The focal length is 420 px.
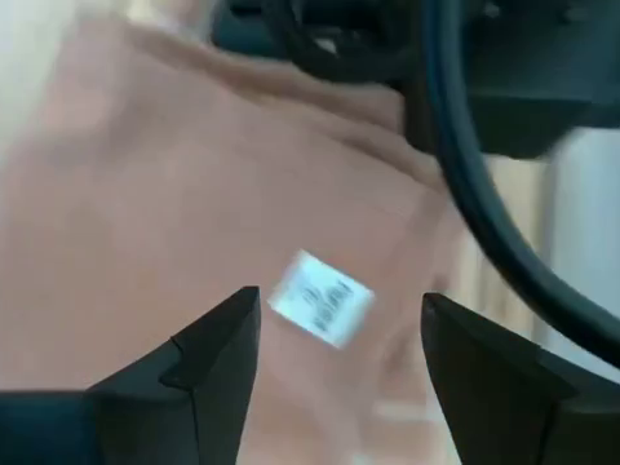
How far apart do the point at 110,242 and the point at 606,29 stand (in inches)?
7.13

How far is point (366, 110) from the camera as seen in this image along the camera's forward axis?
239 mm

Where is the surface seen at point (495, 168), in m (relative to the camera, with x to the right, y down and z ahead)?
(0.124, -0.043, 0.281)

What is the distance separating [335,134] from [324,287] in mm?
84

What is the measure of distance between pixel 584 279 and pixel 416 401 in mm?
135

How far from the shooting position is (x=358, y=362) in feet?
0.687

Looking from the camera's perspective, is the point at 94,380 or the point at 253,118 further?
the point at 253,118

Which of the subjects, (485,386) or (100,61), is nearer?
(485,386)

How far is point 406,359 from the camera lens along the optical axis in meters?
0.221

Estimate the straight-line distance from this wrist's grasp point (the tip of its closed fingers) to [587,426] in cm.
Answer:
6.2

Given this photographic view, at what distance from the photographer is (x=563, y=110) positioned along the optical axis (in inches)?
4.62

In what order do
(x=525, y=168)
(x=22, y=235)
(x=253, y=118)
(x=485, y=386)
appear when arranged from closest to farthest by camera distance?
1. (x=485, y=386)
2. (x=22, y=235)
3. (x=253, y=118)
4. (x=525, y=168)

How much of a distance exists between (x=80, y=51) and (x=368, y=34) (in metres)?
0.126

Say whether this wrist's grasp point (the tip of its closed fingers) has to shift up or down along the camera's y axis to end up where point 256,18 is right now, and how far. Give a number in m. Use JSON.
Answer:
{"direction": "up", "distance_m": 0.099}

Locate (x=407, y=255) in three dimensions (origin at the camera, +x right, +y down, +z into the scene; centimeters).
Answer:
(5.5, 1.3, 23.5)

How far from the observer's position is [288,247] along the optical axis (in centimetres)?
20.5

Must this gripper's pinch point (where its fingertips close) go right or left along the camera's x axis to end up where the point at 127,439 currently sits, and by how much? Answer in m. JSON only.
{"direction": "left", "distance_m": 0.026}

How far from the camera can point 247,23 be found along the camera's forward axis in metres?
0.155

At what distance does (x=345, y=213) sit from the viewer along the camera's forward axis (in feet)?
0.732

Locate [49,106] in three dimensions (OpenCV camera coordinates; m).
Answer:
(-0.109, -0.053, 0.172)

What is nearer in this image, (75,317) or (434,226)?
(75,317)

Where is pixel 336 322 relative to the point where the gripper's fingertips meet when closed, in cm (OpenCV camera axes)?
(0.5, 2.6, 9.9)

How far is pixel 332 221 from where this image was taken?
0.219 meters

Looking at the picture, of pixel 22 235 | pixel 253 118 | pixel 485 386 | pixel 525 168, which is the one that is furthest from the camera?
pixel 525 168

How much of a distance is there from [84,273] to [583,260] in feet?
0.921

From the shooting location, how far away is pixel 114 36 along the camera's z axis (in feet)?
0.622

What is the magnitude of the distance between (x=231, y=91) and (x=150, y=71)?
0.039m
